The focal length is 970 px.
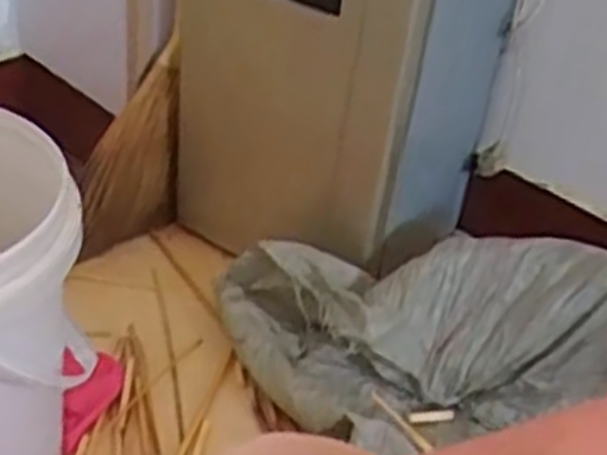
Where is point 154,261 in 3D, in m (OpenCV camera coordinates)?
(-0.180, 0.041, 1.156)

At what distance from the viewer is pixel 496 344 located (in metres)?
0.985

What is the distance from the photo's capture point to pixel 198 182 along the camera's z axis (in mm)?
1227

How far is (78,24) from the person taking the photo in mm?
1203

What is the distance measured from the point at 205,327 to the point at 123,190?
0.684ft

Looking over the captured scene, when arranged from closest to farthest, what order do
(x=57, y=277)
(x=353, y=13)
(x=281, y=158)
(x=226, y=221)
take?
(x=57, y=277) < (x=353, y=13) < (x=281, y=158) < (x=226, y=221)

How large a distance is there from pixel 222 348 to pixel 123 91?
0.363 meters

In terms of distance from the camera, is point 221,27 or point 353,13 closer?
point 353,13

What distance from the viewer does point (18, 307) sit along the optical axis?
72.7 cm

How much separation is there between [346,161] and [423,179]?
17.6 centimetres

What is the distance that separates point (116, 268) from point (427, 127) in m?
0.407

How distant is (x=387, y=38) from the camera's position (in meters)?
0.933

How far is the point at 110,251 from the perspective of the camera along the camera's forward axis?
1.167m

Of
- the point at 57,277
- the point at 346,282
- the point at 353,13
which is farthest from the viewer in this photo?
the point at 346,282

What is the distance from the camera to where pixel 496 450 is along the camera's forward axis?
31.9cm

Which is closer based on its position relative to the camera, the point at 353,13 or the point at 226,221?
the point at 353,13

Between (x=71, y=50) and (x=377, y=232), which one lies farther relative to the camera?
(x=71, y=50)

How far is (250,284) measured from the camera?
1.076 metres

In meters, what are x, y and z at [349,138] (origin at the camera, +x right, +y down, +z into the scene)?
(0.050, -0.097, 1.060)

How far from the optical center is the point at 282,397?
967mm

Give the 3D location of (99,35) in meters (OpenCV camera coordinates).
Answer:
(-0.254, -0.239, 1.198)

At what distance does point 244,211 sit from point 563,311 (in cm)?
43.2

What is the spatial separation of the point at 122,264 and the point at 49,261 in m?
0.415
